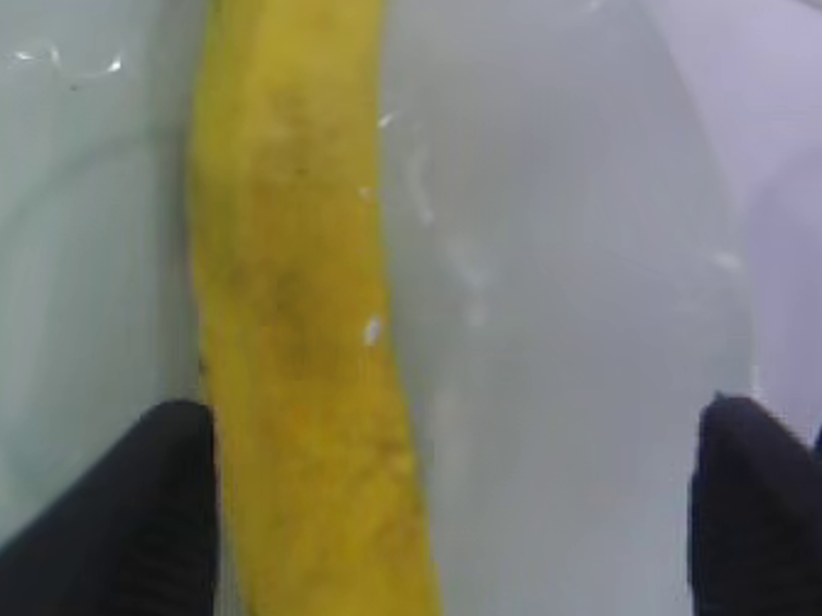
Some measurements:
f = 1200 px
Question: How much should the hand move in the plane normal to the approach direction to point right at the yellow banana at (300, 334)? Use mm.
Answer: 30 mm left, 46 mm down

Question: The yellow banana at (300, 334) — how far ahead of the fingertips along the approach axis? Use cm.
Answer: 11.4 cm

